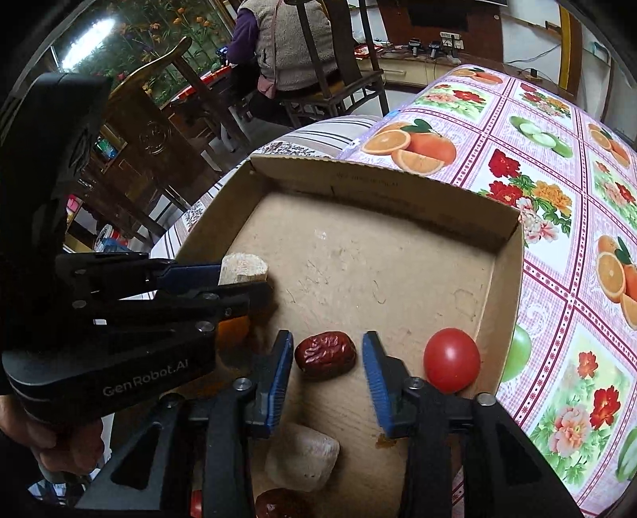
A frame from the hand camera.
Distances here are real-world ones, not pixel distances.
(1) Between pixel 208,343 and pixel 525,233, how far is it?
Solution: about 204 mm
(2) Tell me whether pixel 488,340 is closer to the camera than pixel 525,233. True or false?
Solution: true
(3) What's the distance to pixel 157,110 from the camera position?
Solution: about 416 mm
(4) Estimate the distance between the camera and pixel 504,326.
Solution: about 93 mm
